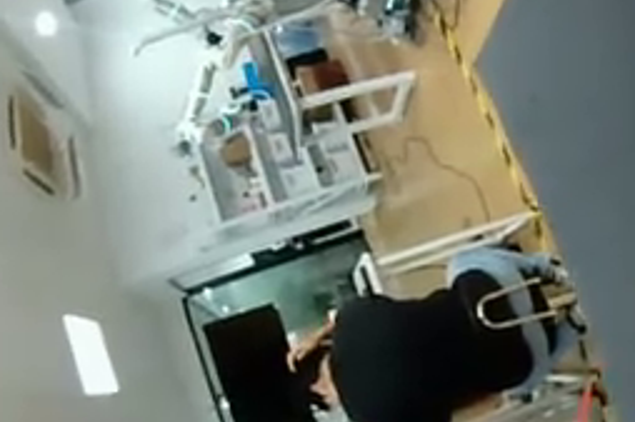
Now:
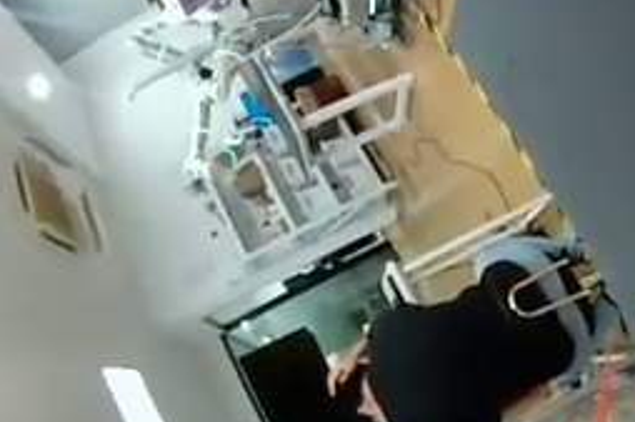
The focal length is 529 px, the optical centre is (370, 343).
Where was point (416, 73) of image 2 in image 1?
[419, 73]
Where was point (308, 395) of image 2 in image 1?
[263, 371]
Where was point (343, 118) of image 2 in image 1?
[340, 105]
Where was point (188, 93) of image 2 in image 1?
[193, 56]
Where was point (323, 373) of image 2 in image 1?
[284, 351]
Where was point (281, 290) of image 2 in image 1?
[248, 263]
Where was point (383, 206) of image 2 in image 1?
[363, 195]
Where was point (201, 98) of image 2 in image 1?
[205, 63]
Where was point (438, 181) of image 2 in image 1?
[422, 180]
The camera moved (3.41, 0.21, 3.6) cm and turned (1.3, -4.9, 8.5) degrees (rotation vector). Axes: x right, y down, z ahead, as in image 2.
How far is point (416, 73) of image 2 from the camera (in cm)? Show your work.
In image 1: (419, 73)
Lens distortion: too large to triangulate
Depth ≈ 262.2 cm
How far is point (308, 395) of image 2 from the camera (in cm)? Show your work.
In image 1: (263, 371)
Lens distortion: small
Without the rotation = (263, 371) rotated by (-1.3, 4.9, -8.5) degrees = (315, 395)
Disparity in x = 315 − 308 = 7 px, too small to triangulate
Depth ≈ 225.2 cm
